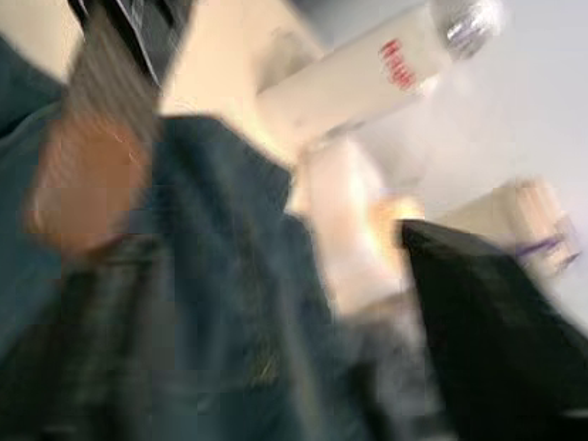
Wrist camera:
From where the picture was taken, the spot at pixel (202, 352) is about 31.9 cm away.
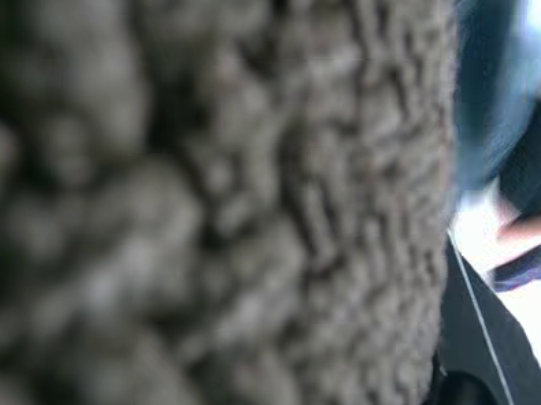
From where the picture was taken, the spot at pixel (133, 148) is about 4.5 cm away.
